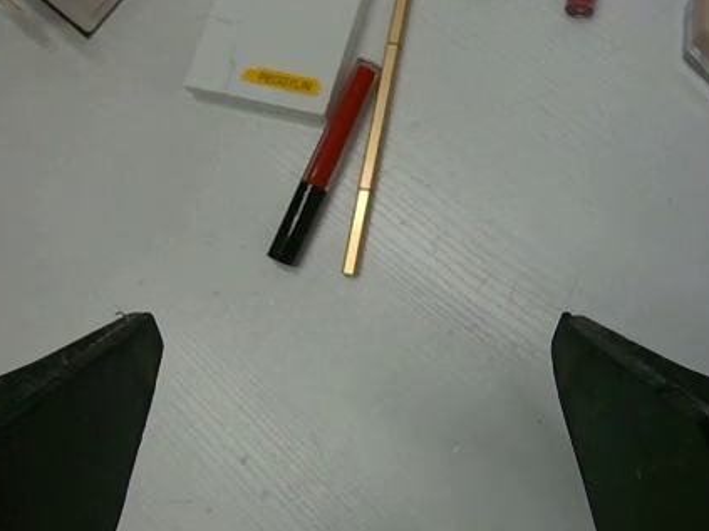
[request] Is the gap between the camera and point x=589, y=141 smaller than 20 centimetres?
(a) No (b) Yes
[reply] a
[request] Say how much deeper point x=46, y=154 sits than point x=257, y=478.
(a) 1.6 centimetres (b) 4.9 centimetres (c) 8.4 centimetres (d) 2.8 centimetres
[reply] b
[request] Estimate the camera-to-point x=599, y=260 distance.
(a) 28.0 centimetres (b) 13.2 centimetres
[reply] a
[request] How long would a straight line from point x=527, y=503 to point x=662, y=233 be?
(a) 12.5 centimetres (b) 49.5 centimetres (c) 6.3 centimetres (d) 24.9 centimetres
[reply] a
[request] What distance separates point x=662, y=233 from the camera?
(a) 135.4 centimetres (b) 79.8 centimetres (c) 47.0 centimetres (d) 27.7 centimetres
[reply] d
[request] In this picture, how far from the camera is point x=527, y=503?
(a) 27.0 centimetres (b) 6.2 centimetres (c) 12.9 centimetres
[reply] a
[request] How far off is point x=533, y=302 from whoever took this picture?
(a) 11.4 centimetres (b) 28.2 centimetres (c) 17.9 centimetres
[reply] b
